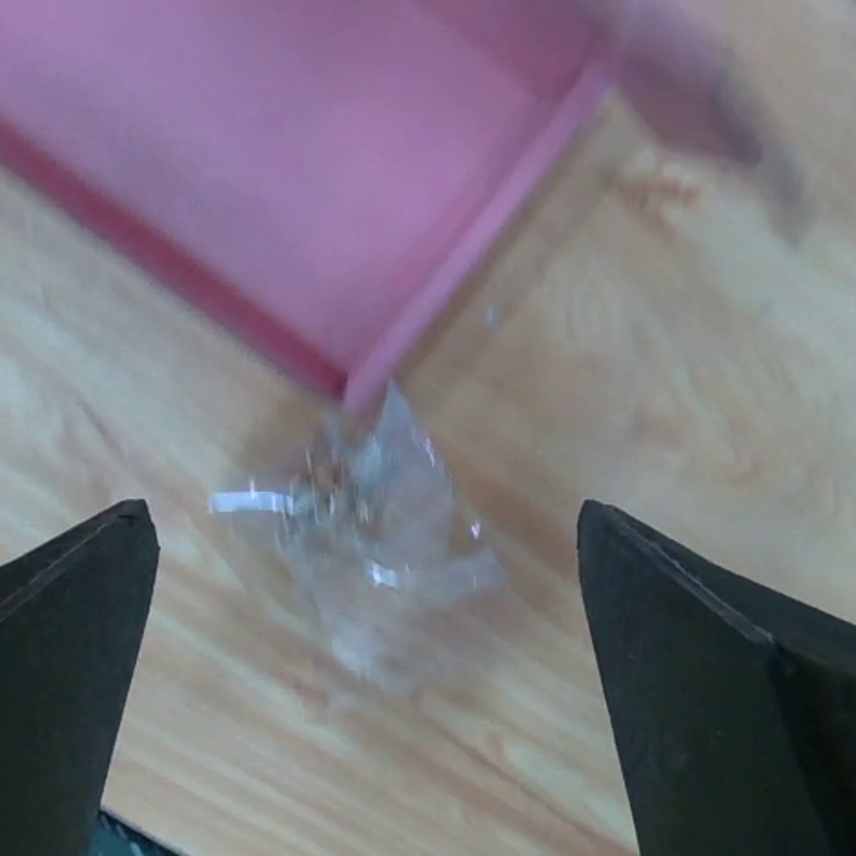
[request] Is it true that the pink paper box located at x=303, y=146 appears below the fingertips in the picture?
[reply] No
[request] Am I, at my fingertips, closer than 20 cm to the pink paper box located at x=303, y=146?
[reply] Yes
